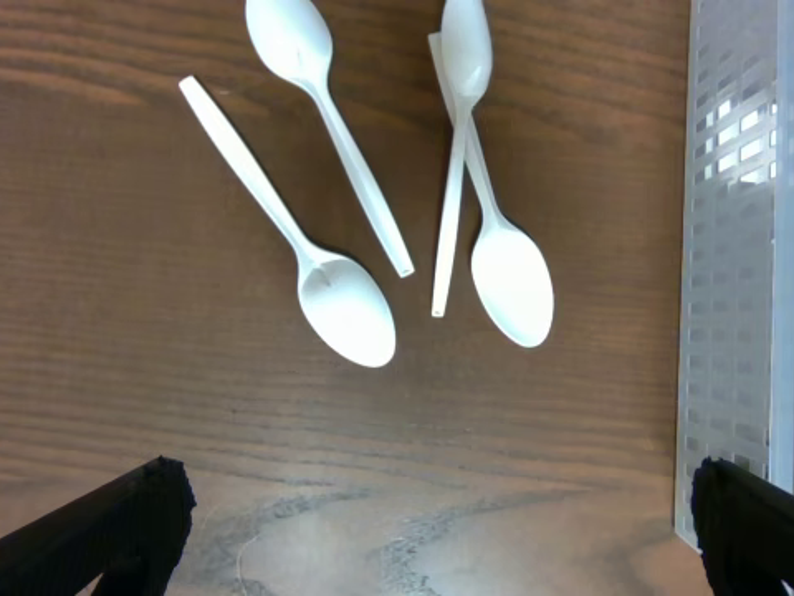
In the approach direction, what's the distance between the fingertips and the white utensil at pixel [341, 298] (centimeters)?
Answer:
15.9 centimeters
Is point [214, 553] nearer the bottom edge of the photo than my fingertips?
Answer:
yep
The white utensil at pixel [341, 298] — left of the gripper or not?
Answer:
yep
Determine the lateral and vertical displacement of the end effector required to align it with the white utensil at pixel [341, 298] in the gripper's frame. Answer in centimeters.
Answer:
left 4.4 centimeters, down 4.0 centimeters
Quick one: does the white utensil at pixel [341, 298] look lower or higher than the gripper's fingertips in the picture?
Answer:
higher
